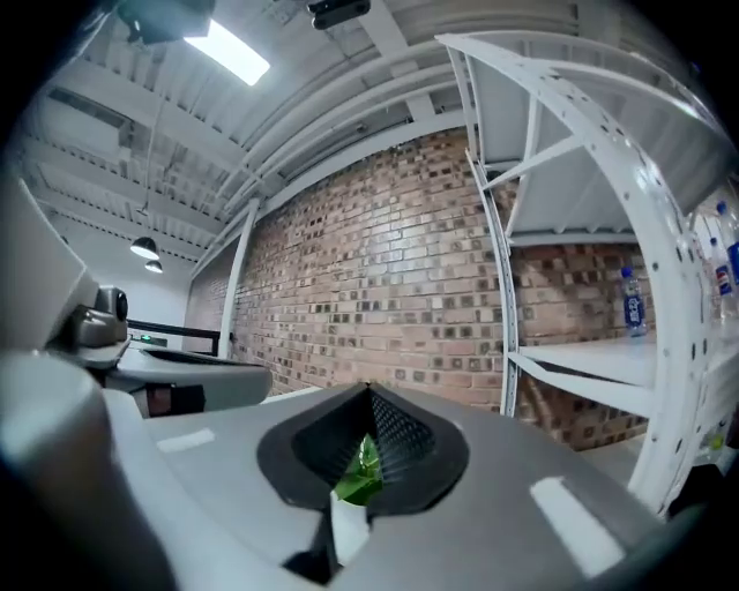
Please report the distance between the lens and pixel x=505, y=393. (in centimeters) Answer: 44.4 centimeters
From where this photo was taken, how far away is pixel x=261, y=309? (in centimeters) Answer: 131.8 centimeters
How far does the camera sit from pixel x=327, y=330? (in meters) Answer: 0.924 meters
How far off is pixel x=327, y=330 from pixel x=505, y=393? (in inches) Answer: 33.1 inches
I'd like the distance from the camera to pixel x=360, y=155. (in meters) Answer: 1.164 meters
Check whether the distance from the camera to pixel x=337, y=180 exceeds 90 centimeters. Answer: Yes
